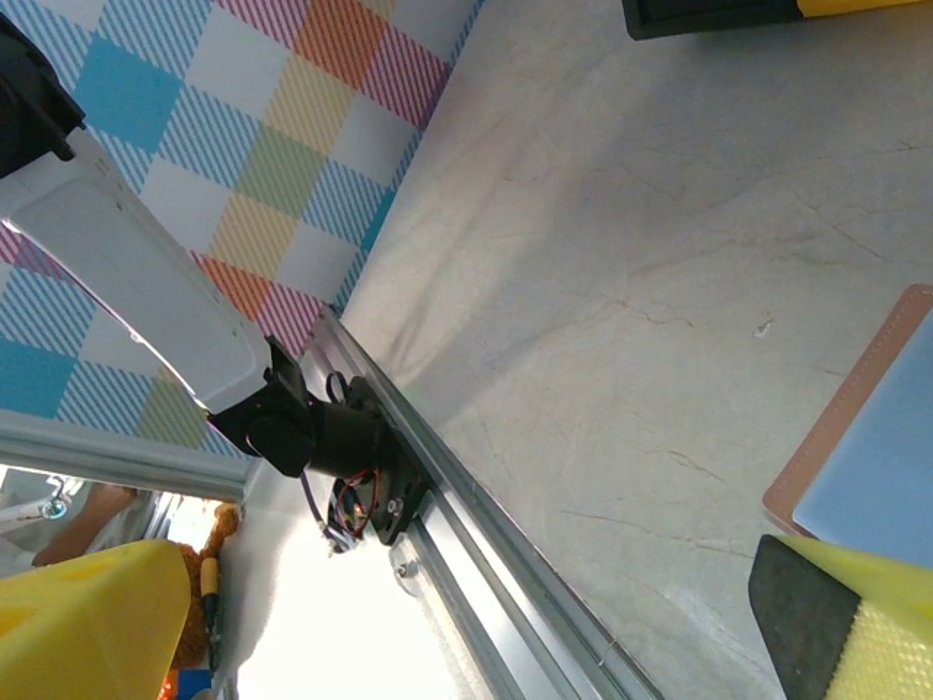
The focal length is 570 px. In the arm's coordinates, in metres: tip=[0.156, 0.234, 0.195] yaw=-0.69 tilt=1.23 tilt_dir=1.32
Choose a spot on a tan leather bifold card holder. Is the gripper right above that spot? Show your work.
Tan leather bifold card holder: pixel (914, 305)
Going straight down, the gripper lands at: (894, 641)
Offset right in the image ≈ 0.050 m
Offset up in the image ≈ 0.109 m
Image right, in the arm's axes = (cos(yaw), sin(yaw)) = (cos(-0.69), sin(-0.69)) = (0.771, -0.637)
Image up, in the arm's axes = (-sin(yaw), cos(yaw)) = (0.637, 0.771)
Move = offset right × image right + offset up × image up = 0.050 × (0.771, -0.637) + 0.109 × (0.637, 0.771) = (0.108, 0.052) m
Target = tip + move = (0.156, 0.234) + (0.108, 0.052) = (0.264, 0.286) m
Distance to move = √(0.108² + 0.052²) = 0.120 m
Lined up (within 0.02 m)? 0.120 ≥ 0.02, so no
